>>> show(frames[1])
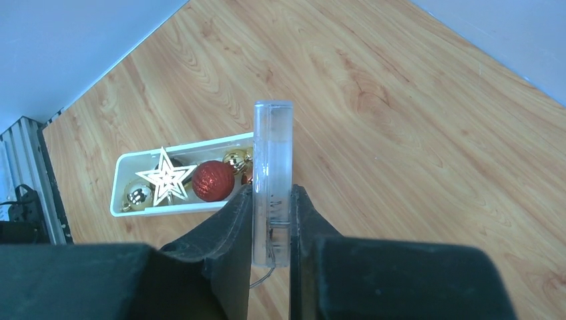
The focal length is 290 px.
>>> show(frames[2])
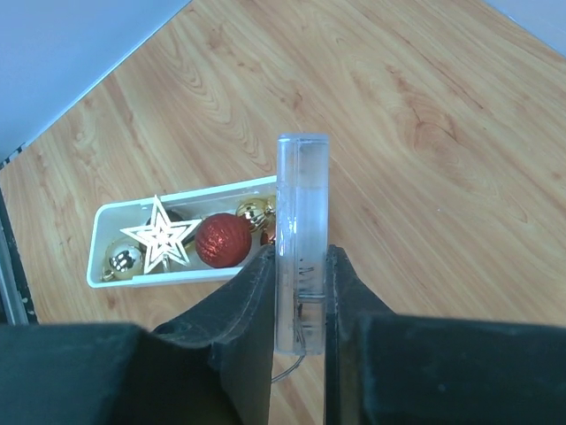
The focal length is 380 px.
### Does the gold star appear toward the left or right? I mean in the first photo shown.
left

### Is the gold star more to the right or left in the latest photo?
left

